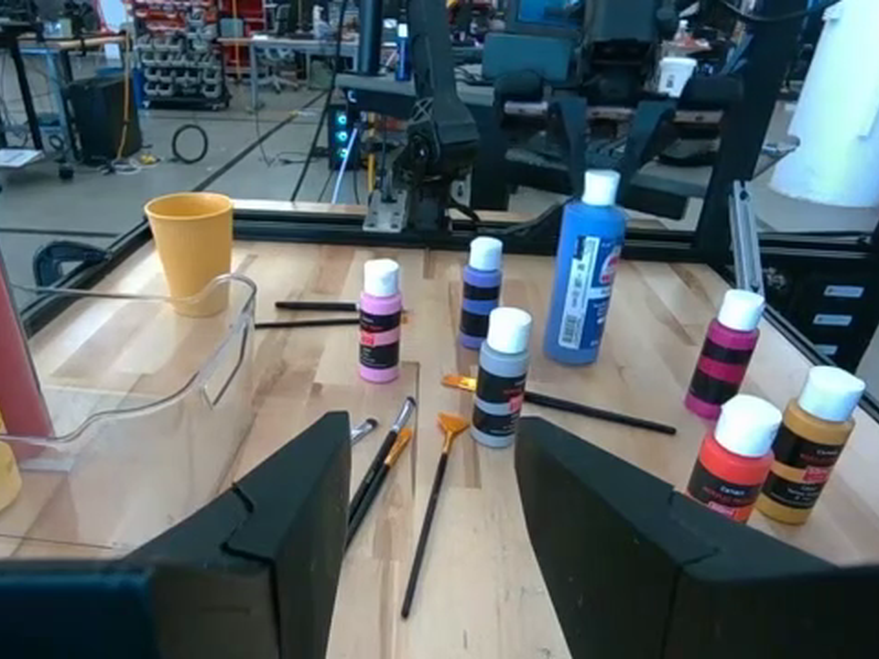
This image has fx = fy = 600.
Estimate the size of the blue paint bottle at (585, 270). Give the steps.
Physical span ≈ 16.1 cm
Opposite edges: (570, 362), (602, 171)
Span in the image = √((602 − 570)² + (362 − 171)²) = 194 px
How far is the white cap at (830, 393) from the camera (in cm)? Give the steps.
Physical span ≈ 2.8 cm
Opposite edges: (819, 416), (842, 370)
Span in the image = √((842 − 819)² + (416 − 370)²) = 51 px
Distance = focal length × physical span / span in the image = 600 × 2.8 / 51 = 32.9 cm
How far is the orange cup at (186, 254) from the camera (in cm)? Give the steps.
Physical span ≈ 6.5 cm
Opposite edges: (158, 254), (229, 254)
Span in the image = 229 − 158 = 71 px
Distance = focal length × physical span / span in the image = 600 × 6.5 / 71 = 54.9 cm
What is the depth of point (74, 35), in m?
3.358
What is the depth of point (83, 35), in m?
3.387
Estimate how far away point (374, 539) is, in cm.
34.5
